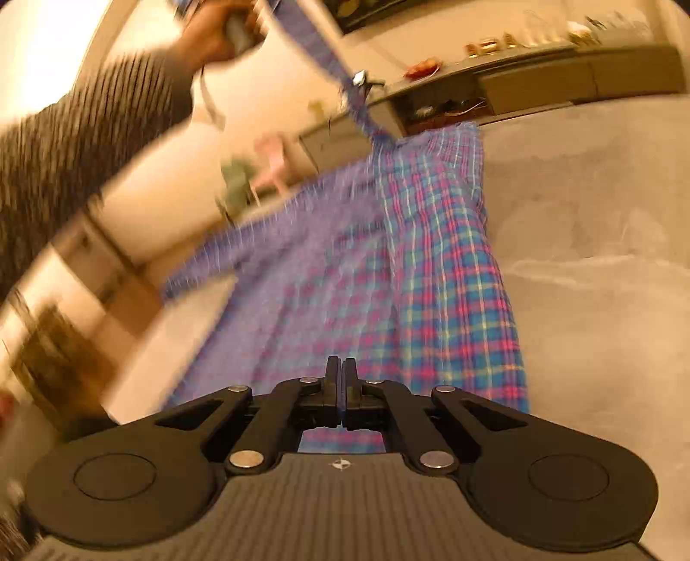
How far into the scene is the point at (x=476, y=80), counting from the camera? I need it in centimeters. Roughly 108.1 cm from the viewpoint.
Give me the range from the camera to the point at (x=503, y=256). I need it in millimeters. Its depth is about 248 mm.
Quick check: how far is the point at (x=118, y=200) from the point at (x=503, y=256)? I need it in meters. approx 4.451 m
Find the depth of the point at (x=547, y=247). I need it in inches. About 8.9 in from the camera.
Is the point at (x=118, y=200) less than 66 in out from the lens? No
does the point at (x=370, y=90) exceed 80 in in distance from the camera No
